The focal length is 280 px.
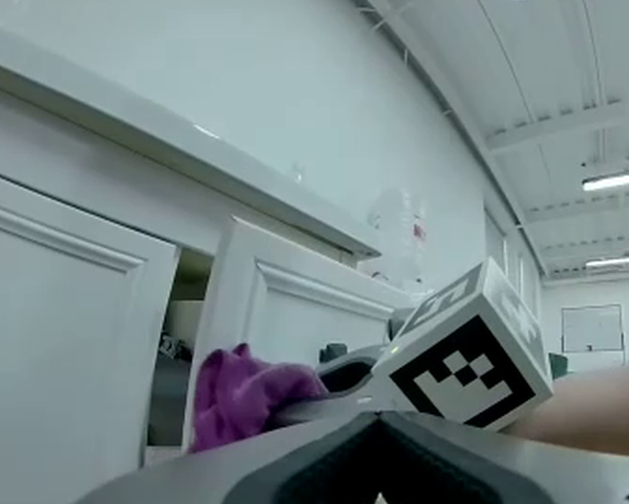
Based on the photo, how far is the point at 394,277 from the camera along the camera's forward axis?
1182mm

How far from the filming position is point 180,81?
2.928 feet

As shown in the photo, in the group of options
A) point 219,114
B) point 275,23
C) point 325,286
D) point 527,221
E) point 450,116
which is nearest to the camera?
point 325,286

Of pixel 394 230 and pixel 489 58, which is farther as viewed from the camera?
pixel 489 58

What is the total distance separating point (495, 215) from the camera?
336.5 cm

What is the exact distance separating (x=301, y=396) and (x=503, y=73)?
297.5 cm

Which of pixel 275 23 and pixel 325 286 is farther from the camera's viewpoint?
pixel 275 23

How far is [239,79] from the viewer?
1.04 m

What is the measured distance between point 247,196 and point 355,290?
22.3cm

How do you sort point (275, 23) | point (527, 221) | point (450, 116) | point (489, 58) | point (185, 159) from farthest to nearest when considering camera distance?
point (527, 221) → point (450, 116) → point (489, 58) → point (275, 23) → point (185, 159)

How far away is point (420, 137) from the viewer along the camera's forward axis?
196.1 cm

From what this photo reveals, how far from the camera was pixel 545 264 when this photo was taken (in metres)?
3.91

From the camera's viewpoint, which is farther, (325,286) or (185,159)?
(185,159)

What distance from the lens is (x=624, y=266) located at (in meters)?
3.28

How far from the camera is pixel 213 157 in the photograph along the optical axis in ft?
1.24

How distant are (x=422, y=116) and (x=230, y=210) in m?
2.15

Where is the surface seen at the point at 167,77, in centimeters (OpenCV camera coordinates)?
(-51.4, -58.5, 86.5)

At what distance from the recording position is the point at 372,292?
353mm

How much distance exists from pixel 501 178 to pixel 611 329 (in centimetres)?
378.5

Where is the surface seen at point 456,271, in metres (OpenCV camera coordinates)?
(1.086, 0.142, 1.981)

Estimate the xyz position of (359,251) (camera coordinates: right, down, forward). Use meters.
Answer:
(0.090, -0.003, 0.571)

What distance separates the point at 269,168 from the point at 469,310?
387 mm

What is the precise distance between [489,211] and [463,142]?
3.862 ft
